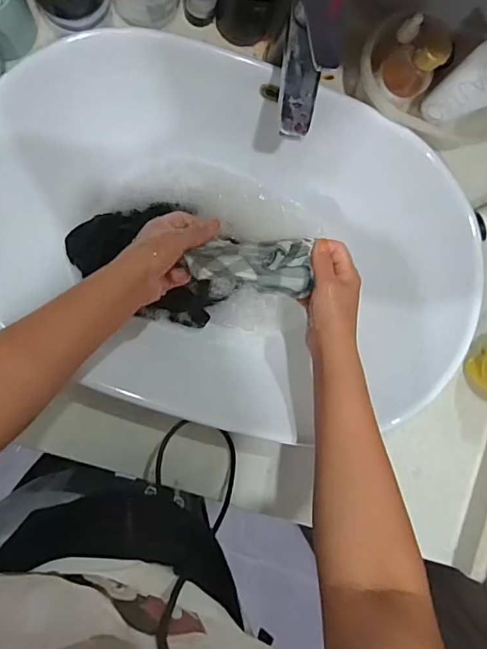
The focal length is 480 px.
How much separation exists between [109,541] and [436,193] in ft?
1.679

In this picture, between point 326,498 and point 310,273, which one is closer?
point 326,498

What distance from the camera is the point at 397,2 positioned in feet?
1.617

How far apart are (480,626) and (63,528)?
468 millimetres

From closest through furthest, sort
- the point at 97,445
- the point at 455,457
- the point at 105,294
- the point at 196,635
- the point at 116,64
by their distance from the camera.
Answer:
the point at 196,635, the point at 105,294, the point at 116,64, the point at 97,445, the point at 455,457

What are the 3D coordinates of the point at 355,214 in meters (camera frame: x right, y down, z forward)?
(0.144, -0.144, 0.607)

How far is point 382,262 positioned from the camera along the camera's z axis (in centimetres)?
60.7

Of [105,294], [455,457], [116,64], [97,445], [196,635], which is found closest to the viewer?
[196,635]

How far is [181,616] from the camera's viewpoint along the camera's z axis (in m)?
0.358

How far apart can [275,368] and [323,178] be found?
250mm

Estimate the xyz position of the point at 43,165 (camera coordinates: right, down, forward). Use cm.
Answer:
(-22.5, -17.9, 50.5)

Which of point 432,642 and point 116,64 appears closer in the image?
point 432,642

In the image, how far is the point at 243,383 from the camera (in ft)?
1.917

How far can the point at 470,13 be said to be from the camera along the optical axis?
0.491 meters

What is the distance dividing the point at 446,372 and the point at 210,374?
270mm

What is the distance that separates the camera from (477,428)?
0.636m

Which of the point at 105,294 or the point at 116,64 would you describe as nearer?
the point at 105,294

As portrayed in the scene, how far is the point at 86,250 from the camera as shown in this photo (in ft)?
1.768

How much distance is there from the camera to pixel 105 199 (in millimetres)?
570

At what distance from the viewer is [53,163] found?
1.681ft

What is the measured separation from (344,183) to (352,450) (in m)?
0.333

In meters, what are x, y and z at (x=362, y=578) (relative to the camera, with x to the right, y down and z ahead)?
(0.090, 0.190, 0.401)

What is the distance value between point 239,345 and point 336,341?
165 millimetres
